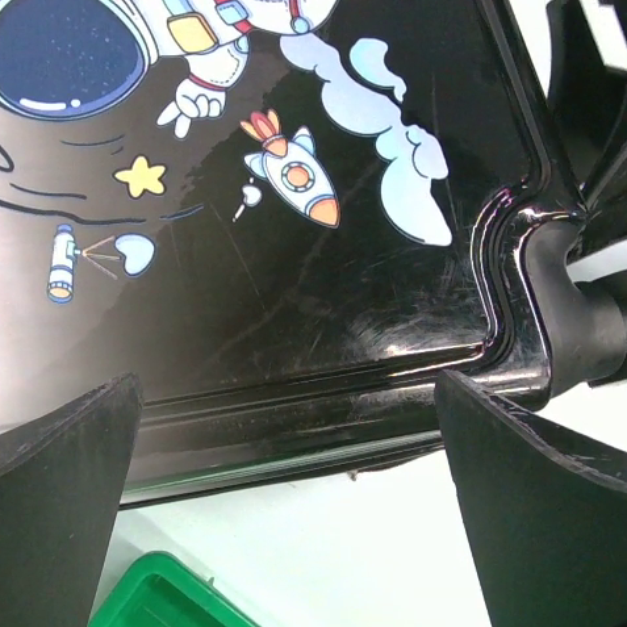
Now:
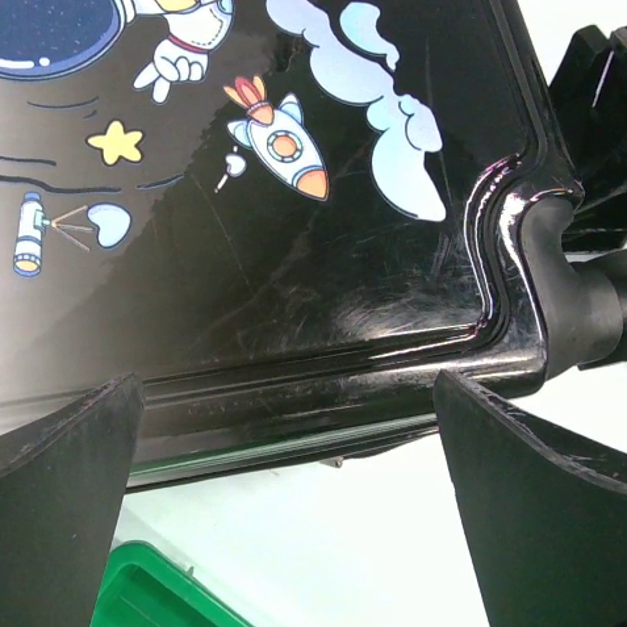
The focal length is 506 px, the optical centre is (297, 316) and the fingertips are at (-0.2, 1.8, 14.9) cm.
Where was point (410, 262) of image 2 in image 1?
[418, 285]
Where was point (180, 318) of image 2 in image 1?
[199, 340]
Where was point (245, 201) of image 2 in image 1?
[260, 230]
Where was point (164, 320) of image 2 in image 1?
[186, 342]
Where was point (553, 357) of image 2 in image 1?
[557, 374]
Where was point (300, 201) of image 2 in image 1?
[312, 229]
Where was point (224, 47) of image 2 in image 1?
[240, 85]
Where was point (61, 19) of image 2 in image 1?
[90, 63]
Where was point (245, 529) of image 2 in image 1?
[264, 541]
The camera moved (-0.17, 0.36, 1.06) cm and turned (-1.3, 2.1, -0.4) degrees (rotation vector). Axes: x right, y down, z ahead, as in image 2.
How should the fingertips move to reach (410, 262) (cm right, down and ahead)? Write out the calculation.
Same point in image 1: (418, 285)
Lens distortion: small
Without the rotation = (418, 285) rotated by (1.3, -2.1, 0.4) degrees = (399, 275)
Shift in y = 275 − 262 = 13 px
Pixels from centre = 275 − 316 = -41 px
Depth = (focal length × move down − pixels from centre × move ahead) / shift = (506 × 0.36 − (-41) × 1.06) / 13 = (182.16 − (-43.46)) / 13 = 225.62 / 13 = 17.4 cm
Right of the camera = (x − centre x) × depth / focal length = (410 − 297) × 17.4 / 506 = 3.9 cm
Down from the camera = (y − centre y) × depth / focal length = (262 − 316) × 17.4 / 506 = -1.9 cm
Offset = (right, down, depth) − fingertips = (3.9, -1.9, 17.4) − (-0.2, 1.8, 14.9) = (4.1, -3.7, 2.5) cm
Would the fingertips close on that exact spot? no
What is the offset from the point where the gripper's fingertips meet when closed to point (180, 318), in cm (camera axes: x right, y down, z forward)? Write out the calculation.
Same point in image 1: (199, 340)
Lens distortion: small
Without the rotation = (199, 340) rotated by (1.3, -2.1, 0.4) degrees = (180, 328)
Shift in y = 328 − 318 = 10 px
Pixels from centre = 328 − 316 = 12 px
Depth = (focal length × move down − pixels from centre × move ahead) / shift = (506 × 0.36 − 12 × 1.06) / 10 = (182.16 − 12.72) / 10 = 169.44 / 10 = 16.9 cm
Right of the camera = (x − centre x) × depth / focal length = (180 − 297) × 16.9 / 506 = -3.9 cm
Down from the camera = (y − centre y) × depth / focal length = (318 − 316) × 16.9 / 506 = 0.1 cm
Offset = (right, down, depth) − fingertips = (-3.9, 0.1, 16.9) − (-0.2, 1.8, 14.9) = (-3.7, -1.7, 2.0) cm
Would the fingertips close on that exact spot? no
